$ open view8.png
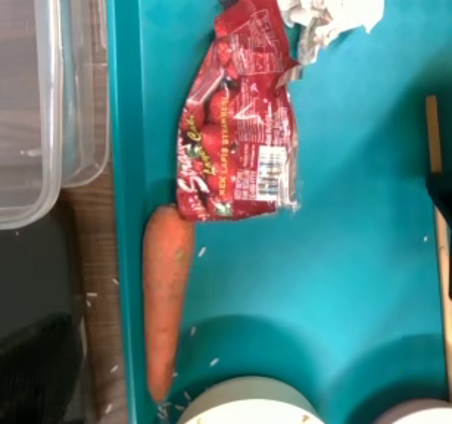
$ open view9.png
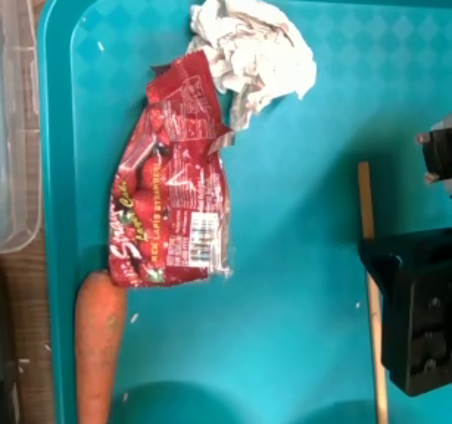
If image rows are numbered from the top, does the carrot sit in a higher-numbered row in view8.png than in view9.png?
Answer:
No
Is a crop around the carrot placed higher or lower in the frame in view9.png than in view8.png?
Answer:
Lower
